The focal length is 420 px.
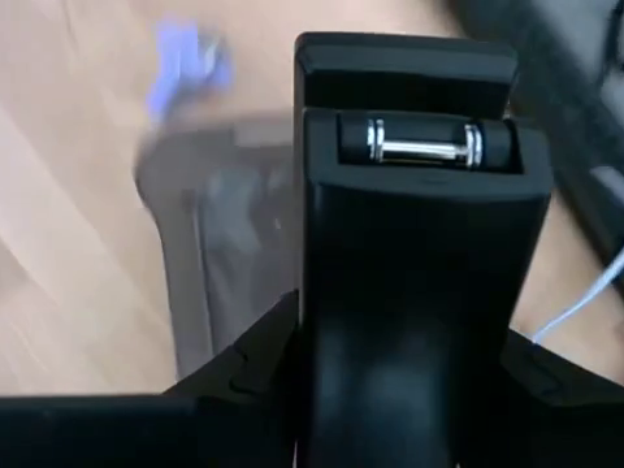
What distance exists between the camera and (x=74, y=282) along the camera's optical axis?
252mm

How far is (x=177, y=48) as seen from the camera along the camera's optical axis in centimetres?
21.7

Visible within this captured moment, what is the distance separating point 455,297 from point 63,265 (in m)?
0.255

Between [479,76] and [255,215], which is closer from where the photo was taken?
[479,76]

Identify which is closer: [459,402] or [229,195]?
[459,402]

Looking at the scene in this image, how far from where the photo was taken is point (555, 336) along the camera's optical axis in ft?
0.898

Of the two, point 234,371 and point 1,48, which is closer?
point 234,371

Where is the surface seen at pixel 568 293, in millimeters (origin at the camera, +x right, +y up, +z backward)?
(171, -39, -274)

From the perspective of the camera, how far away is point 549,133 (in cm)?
26.1

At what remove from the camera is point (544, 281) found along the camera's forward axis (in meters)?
0.273

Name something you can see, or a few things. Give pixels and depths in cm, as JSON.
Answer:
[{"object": "black stapler", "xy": [423, 234], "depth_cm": 5.6}]

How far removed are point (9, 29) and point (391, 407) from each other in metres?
0.296

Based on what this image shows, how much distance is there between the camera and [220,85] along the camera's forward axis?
25.5 cm

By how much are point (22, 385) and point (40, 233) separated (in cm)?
9.1

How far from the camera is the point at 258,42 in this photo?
0.840ft

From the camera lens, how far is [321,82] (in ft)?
0.224

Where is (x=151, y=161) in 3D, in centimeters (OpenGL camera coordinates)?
(-6.8, 3.1, -18.2)

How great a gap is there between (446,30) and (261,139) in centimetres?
15.4
